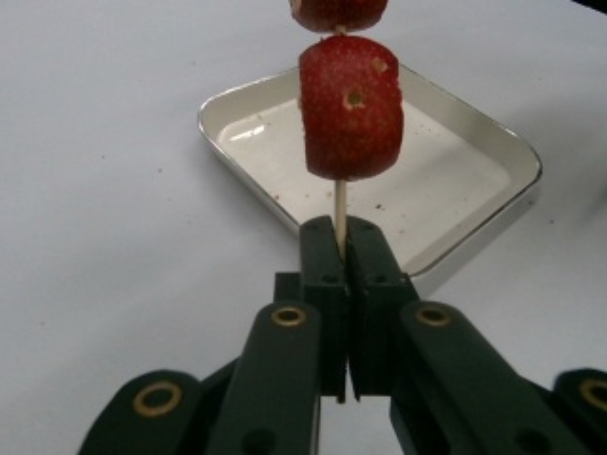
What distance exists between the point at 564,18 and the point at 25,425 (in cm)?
53.6

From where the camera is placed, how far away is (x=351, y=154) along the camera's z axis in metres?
0.085

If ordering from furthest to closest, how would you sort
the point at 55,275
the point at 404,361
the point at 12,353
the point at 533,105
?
the point at 533,105 > the point at 55,275 > the point at 12,353 > the point at 404,361

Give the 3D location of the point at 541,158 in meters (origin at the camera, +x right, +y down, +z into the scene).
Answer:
(0.150, -0.044, 0.262)

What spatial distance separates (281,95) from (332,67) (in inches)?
7.28

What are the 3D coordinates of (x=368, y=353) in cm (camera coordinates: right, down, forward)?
(1.2, 2.4, 7.8)

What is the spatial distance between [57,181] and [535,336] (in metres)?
0.235

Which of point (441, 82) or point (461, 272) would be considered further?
point (441, 82)

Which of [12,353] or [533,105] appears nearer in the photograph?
[12,353]

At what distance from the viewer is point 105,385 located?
144 millimetres

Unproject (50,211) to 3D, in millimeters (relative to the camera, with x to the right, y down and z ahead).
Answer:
(-120, -8, 191)

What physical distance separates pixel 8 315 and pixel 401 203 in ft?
0.597

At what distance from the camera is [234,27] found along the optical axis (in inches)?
12.89

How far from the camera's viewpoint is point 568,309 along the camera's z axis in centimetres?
18.9

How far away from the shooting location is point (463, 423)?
0.164 ft

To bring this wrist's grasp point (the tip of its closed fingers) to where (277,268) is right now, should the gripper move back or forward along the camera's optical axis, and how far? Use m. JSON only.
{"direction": "forward", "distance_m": 0.071}

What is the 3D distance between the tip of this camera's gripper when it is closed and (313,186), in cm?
10.7

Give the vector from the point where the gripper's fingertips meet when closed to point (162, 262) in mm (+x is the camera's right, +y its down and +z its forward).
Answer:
(-69, 8, 66)

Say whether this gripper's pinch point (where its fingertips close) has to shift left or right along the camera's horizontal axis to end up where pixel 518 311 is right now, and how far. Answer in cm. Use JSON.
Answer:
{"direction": "right", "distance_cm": 8.9}

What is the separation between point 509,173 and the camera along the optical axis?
9.52 inches

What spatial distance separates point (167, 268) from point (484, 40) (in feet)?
1.121

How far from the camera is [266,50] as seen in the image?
0.309 meters

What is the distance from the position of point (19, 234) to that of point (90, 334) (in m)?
0.064

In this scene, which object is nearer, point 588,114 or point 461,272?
point 461,272

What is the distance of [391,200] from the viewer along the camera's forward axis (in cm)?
21.7

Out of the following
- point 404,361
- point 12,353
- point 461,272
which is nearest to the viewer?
point 404,361

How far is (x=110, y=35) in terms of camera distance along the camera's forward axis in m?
0.299
